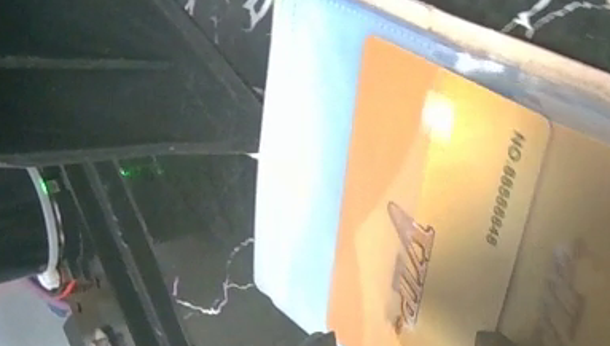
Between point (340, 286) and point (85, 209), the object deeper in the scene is point (85, 209).
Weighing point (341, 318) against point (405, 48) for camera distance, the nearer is point (405, 48).
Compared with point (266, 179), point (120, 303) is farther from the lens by 12 centimetres.
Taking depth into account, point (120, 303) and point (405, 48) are 23 centimetres apart.
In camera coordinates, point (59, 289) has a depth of 38 centimetres.
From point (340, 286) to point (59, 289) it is 23 centimetres.
